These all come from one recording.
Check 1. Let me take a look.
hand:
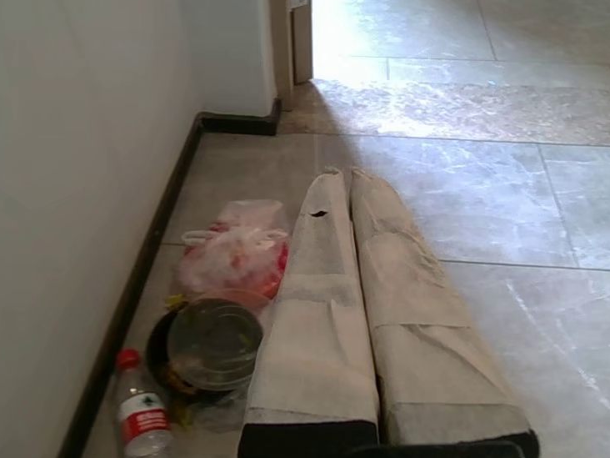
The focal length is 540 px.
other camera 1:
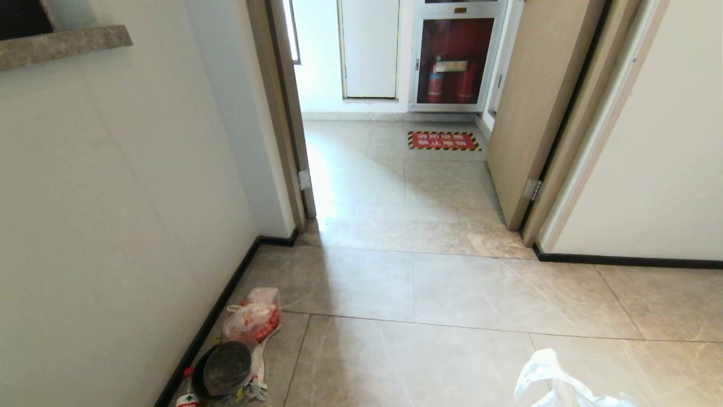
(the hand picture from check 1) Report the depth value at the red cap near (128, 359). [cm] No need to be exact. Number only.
81

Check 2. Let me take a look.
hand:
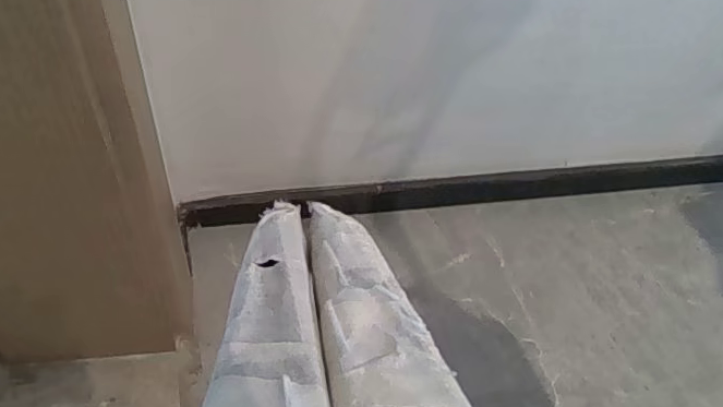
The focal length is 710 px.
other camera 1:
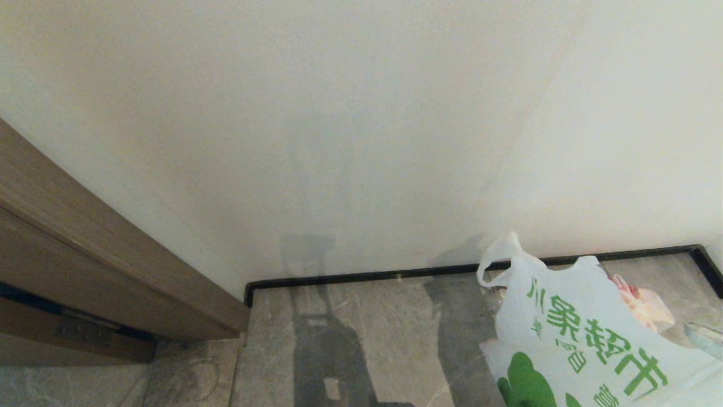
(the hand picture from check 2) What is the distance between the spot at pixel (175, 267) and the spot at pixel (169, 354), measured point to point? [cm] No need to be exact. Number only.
16

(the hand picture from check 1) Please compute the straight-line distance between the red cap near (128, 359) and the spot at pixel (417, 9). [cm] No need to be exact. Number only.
145

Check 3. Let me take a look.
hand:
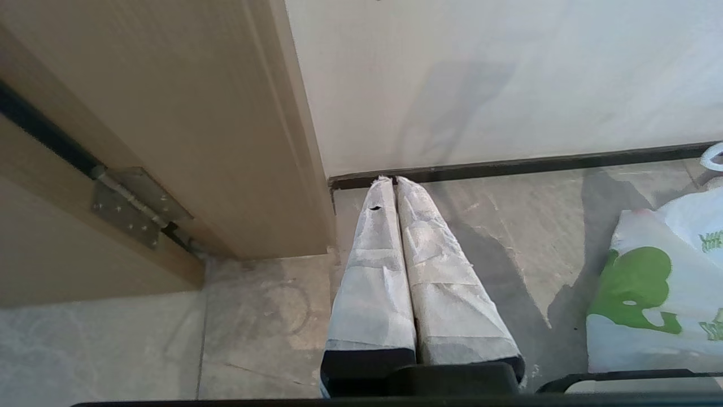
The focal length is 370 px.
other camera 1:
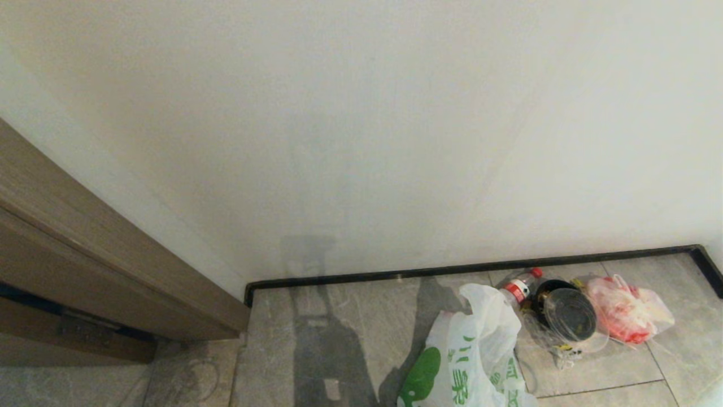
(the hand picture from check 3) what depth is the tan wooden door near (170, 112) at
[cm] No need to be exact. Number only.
36

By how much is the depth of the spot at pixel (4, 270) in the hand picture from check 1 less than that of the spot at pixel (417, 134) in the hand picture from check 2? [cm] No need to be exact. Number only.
17

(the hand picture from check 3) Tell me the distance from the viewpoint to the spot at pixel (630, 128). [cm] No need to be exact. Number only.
73

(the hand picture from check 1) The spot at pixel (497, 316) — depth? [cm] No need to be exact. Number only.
91

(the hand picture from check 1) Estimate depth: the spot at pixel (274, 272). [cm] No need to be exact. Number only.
91

